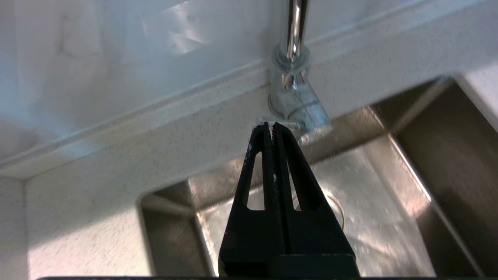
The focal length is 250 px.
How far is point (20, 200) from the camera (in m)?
0.366
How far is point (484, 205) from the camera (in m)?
0.414
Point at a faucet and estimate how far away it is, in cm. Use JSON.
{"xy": [294, 104], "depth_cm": 30.8}
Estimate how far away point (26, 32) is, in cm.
20.9
